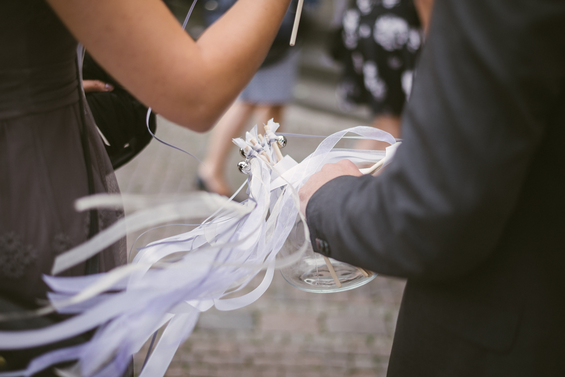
The actual length of the suit pocket at 466,317 is close to 0.15 meters.
From the look of it, the bundle of ribbon wands at 273,158 is 1.09 meters from the camera.
